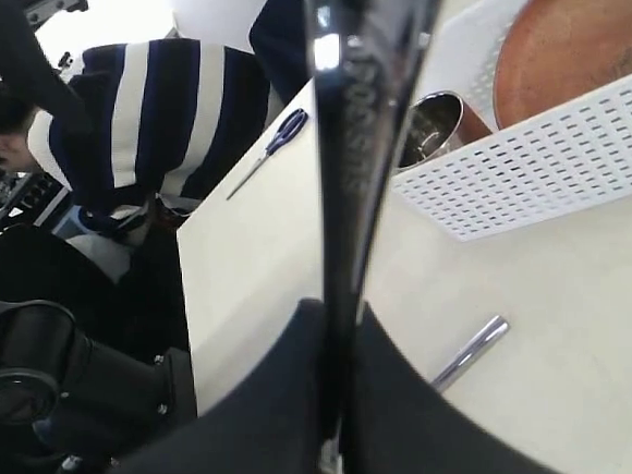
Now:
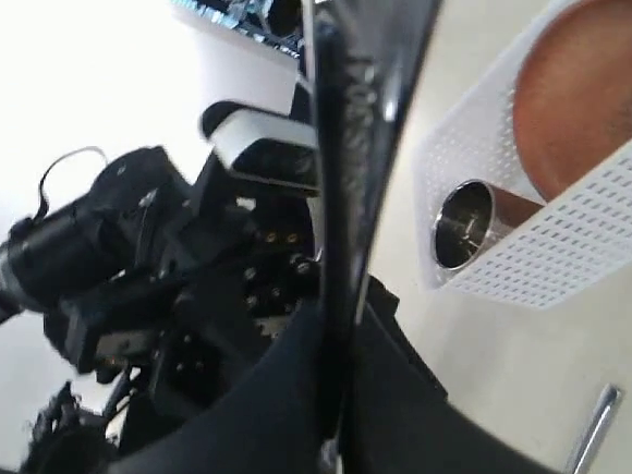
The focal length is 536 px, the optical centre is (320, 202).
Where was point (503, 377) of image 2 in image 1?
[401, 292]
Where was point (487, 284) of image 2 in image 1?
[424, 194]
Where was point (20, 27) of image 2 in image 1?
out of view
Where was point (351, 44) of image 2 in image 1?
moved
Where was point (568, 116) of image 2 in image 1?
[553, 61]
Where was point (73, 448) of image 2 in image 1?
out of view
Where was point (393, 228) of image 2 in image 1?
hidden
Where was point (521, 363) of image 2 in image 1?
[423, 282]
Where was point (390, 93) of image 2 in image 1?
moved
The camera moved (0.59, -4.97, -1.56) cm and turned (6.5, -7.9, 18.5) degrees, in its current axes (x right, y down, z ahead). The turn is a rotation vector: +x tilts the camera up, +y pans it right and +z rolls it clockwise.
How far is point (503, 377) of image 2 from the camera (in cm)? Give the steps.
In image 1: (401, 292)
Lens distortion: small
Corrected for the turn = (401, 292) rotated by (-6.5, 7.9, -18.5) degrees = (517, 315)
Parallax in y = 315 - 377 = -62 px
Pixels from centre = 315 - 202 = 113 px
Depth = (focal length * move down - pixels from centre * move ahead) / parallax = (536 * (-4.97) - 113 * (-1.56)) / (-62) = (-2663.92 - (-176.28)) / (-62) = -2487.64 / (-62) = 40.1 cm
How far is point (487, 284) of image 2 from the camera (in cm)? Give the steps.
In image 1: (424, 194)
Lens distortion: small
Corrected for the turn = (424, 194) rotated by (-6.5, 7.9, -18.5) degrees = (504, 209)
Parallax in y = 209 - 284 = -75 px
Pixels from centre = 209 - 202 = 7 px
Depth = (focal length * move down - pixels from centre * move ahead) / parallax = (536 * (-4.97) - 7 * (-1.56)) / (-75) = (-2663.92 - (-10.92)) / (-75) = -2653 / (-75) = 35.4 cm
